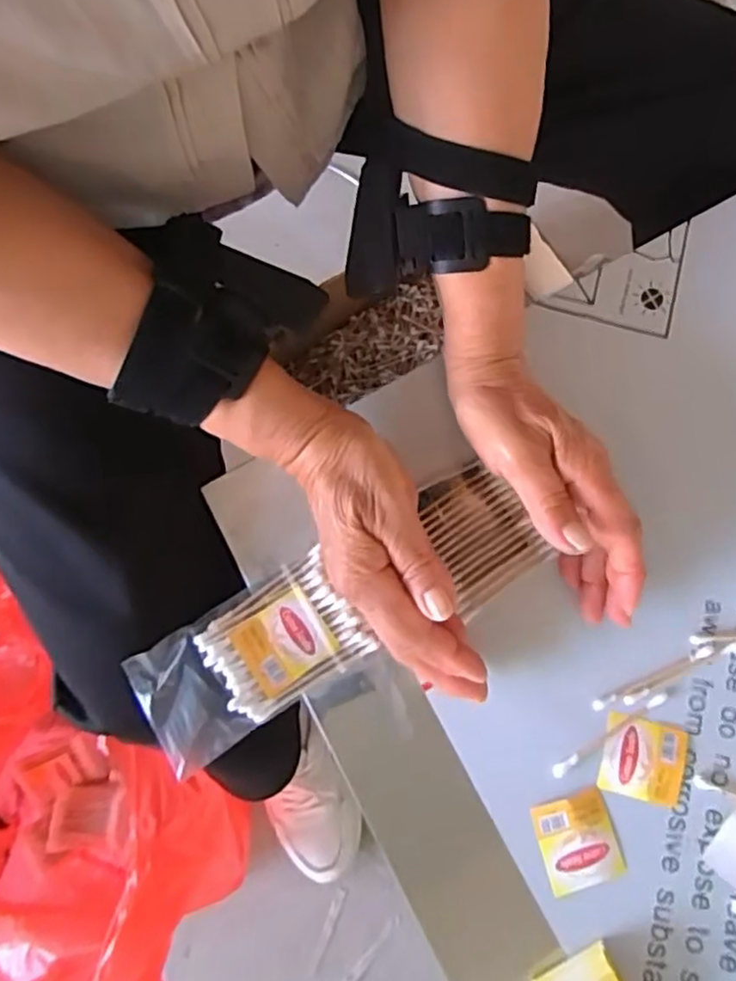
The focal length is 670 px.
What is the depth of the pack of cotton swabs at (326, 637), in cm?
36.7
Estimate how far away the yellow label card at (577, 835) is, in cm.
34.6
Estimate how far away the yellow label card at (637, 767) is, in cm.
35.9
